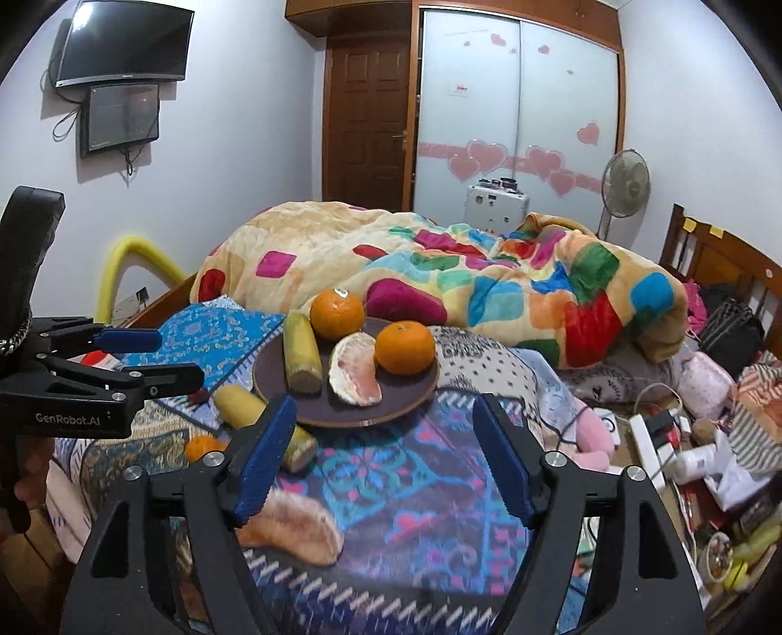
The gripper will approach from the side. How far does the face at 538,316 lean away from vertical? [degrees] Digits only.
66
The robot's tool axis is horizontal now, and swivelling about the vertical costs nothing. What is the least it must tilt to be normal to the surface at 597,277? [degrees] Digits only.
15
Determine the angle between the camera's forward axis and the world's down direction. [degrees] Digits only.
61
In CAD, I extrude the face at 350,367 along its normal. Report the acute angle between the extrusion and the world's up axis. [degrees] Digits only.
18
